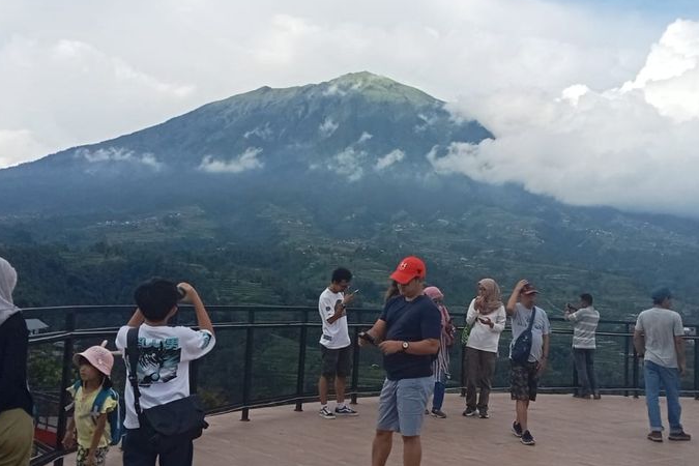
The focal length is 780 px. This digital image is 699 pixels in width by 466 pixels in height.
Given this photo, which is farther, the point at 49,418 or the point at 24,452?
the point at 49,418

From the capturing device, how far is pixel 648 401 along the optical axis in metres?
8.38

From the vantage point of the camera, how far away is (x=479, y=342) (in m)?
9.07

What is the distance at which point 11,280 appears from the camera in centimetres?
363

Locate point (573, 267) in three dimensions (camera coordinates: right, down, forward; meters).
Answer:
(21.26, 3.30, 74.70)

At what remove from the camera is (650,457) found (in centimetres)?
733

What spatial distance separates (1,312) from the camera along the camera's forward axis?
3537mm

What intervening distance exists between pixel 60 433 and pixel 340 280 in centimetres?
358

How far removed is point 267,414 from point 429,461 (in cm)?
246

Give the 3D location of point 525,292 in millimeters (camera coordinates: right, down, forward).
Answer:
(1751, 593, 7817)

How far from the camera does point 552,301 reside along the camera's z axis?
1804 inches

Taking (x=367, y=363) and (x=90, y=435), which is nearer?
(x=90, y=435)

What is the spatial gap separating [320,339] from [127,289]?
3166cm

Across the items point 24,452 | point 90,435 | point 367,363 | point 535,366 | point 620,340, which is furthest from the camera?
point 620,340

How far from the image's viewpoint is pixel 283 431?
7701 mm

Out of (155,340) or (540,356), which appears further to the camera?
(540,356)

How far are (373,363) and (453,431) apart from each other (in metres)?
1.96

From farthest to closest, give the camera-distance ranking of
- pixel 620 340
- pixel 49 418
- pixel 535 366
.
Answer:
1. pixel 620 340
2. pixel 535 366
3. pixel 49 418

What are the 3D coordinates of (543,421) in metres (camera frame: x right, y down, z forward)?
(2.25, 2.20, 9.13)

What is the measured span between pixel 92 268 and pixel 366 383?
37.1m

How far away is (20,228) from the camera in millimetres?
77868

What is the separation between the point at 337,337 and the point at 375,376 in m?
1.84

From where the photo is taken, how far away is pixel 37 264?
39474 millimetres
